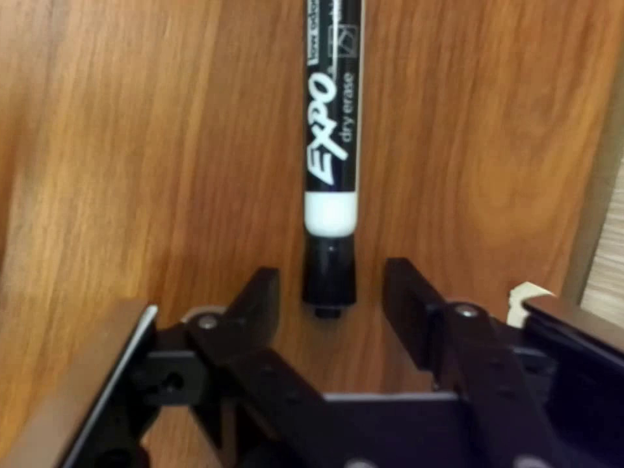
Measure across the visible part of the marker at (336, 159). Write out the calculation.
True size ≈ 1.6 cm
Edges: (305, 159), (357, 160)
Size in the image = √((357 − 305)² + (160 − 159)²) = 52 px
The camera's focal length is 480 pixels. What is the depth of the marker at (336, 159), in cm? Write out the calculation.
Depth = focal length × true size ÷ size in the image = 480 × 1.6 ÷ 52 = 14.8 cm
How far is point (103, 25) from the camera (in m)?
0.139
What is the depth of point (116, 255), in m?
0.149
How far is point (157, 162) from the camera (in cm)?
14.7
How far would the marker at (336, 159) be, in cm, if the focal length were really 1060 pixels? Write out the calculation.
Depth = focal length × true size ÷ size in the image = 1060 × 1.6 ÷ 52 = 32.6 cm
